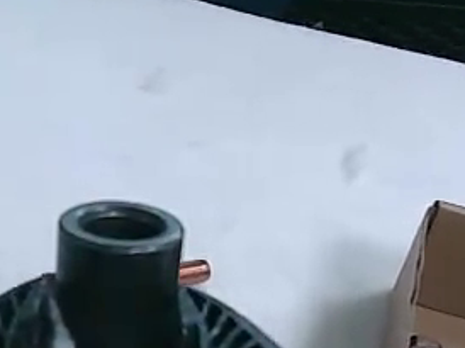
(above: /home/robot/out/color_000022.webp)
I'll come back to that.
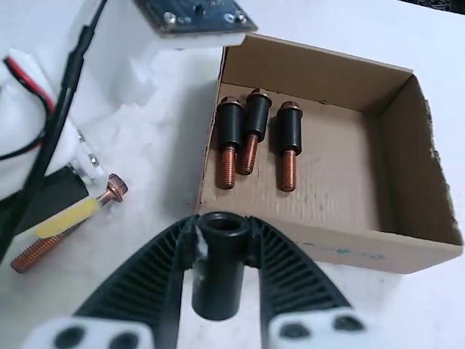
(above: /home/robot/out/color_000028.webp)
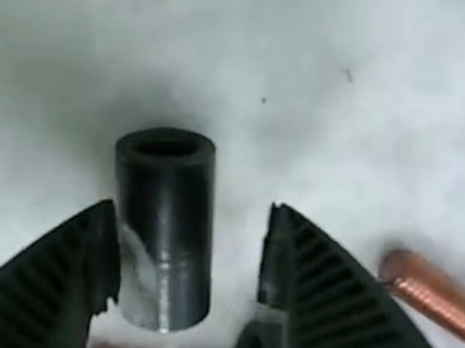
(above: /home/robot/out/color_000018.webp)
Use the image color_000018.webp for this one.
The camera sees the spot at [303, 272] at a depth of 0.114 meters.
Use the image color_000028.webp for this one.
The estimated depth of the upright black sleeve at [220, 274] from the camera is 0.119 meters.
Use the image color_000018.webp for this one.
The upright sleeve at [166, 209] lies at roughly 0.127 meters from the camera.
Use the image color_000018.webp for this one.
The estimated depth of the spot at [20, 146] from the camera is 0.140 meters.
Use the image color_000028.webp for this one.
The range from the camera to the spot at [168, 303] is 0.088 meters.
